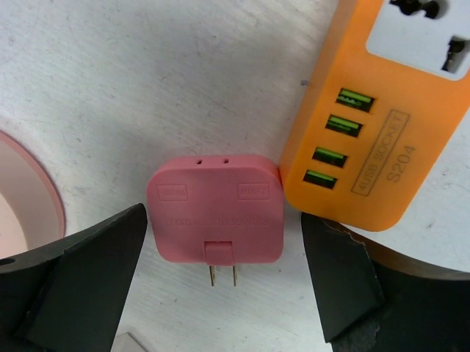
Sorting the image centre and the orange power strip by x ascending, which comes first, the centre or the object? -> the centre
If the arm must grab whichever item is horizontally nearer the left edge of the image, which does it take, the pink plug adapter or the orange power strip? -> the pink plug adapter
